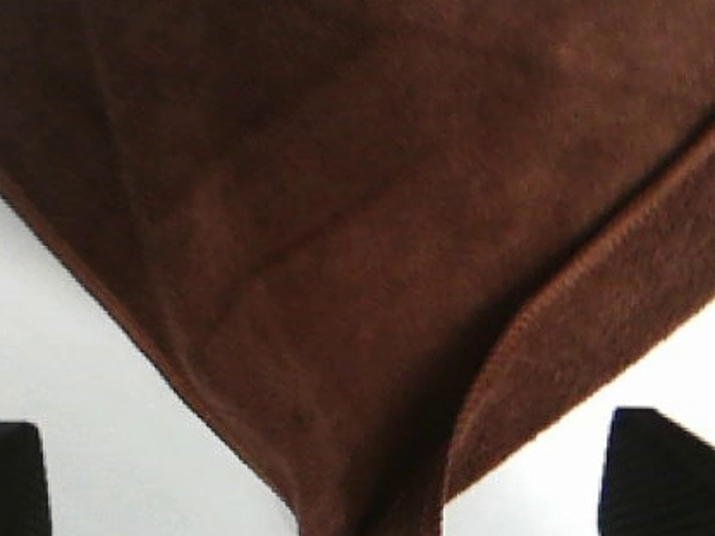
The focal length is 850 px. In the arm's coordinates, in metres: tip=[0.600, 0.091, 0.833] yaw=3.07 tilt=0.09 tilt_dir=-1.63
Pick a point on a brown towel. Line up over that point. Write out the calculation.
Brown towel: at (394, 153)
Where the gripper would land: (313, 270)
Error right in the image: about 0.020 m
Error up in the image: about 0.030 m
Image right, in the arm's axes = (cos(yaw), sin(yaw)) = (cos(3.07), sin(3.07)) = (-0.997, 0.072)
Image up, in the arm's axes = (-sin(yaw), cos(yaw)) = (-0.072, -0.997)
Move = error right * image right + error up * image up = 0.020 * (-0.997, 0.072) + 0.030 * (-0.072, -0.997) = (-0.022, -0.028) m
New position = tip + move = (0.600, 0.091) + (-0.022, -0.028) = (0.578, 0.063) m
Distance to move = sqrt((-0.022)^2 + (-0.028)^2) = 0.036 m
Lined up before the move (within 0.02 m)? 0.036 >= 0.02, so no
